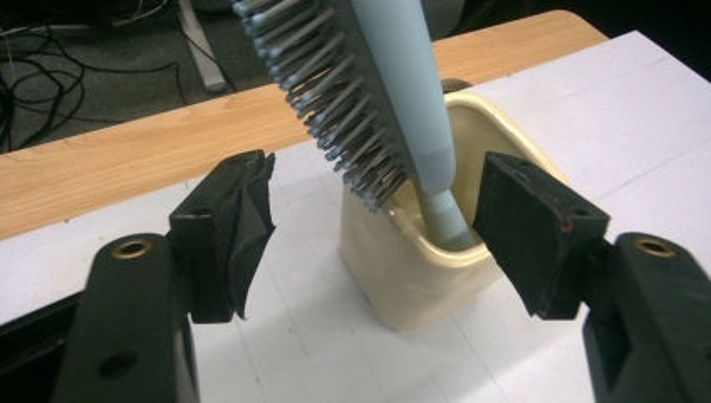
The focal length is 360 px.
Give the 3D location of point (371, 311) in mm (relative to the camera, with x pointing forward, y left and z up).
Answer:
(227, -11, -69)

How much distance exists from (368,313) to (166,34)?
1.55m

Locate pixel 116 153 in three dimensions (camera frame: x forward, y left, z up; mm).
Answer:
(297, 196, 39)

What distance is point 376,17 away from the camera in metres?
0.08

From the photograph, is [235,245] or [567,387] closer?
[235,245]

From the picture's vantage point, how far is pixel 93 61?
1279mm

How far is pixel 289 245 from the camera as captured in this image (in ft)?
0.81

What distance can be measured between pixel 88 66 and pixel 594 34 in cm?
150.0

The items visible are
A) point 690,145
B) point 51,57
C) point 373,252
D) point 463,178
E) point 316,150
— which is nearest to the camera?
point 373,252

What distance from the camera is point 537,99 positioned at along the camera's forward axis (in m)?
0.36

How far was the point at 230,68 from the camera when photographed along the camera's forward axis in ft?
4.36

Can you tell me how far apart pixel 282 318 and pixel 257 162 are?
142 mm

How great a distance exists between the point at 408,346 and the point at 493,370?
5.2cm

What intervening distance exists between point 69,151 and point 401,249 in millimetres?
298

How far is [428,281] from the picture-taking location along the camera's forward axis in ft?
0.47

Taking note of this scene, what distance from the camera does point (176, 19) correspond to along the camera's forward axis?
144.5cm

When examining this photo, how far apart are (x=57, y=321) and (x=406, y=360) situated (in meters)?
0.19

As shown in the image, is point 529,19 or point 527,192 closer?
point 527,192

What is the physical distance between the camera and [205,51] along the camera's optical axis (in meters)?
1.32

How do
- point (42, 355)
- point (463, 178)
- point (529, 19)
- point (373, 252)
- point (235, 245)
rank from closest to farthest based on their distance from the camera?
point (42, 355) < point (235, 245) < point (373, 252) < point (463, 178) < point (529, 19)

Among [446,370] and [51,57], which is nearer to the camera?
[446,370]

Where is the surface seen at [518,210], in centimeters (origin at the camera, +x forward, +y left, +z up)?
(9.0, -4.1, -0.2)

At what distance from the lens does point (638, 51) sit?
1.327 ft
